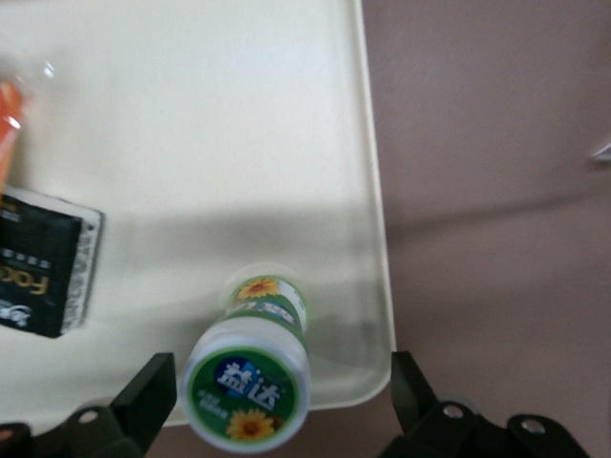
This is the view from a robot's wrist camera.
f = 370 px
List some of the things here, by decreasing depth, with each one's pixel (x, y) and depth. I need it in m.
1. white plastic tray: [213, 139], 0.210 m
2. black snack packet: [48, 244], 0.195 m
3. green white gum bottle: [245, 389], 0.144 m

